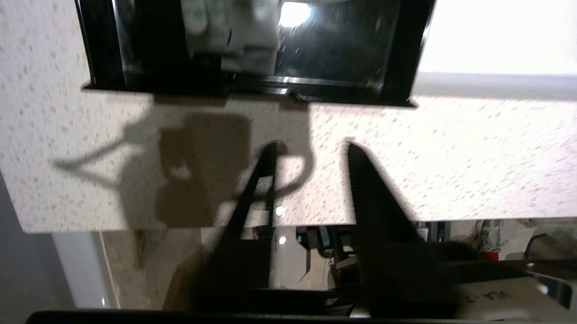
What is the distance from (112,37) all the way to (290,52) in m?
0.12

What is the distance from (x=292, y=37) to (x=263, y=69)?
0.03 metres

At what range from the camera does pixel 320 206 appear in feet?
0.92

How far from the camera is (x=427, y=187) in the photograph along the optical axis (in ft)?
0.94

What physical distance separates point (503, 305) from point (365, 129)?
0.983ft

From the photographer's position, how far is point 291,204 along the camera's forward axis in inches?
10.81

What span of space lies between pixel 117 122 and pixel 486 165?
0.33 meters

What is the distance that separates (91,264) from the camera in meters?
0.54

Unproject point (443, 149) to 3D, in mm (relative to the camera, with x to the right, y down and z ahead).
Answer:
(143, -16, 272)

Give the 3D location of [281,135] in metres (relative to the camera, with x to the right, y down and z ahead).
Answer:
(-0.007, -0.027, 0.247)

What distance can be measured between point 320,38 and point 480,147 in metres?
0.19

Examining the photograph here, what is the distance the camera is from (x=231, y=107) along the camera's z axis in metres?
0.23

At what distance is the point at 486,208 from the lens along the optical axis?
30.5cm

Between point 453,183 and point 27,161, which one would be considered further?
point 453,183

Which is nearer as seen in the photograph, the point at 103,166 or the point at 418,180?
the point at 103,166

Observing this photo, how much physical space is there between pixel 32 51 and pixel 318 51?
7.93 inches

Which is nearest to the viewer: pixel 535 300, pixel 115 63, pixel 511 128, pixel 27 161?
pixel 115 63

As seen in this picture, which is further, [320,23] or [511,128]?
[511,128]

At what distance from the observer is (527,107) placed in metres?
0.27

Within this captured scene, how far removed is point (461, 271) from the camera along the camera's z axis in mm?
420

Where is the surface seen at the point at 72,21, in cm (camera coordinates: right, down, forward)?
(-14.8, -9.9, 19.7)

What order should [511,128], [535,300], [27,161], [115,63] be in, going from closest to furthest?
1. [115,63]
2. [27,161]
3. [511,128]
4. [535,300]

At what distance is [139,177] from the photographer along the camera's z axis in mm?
245
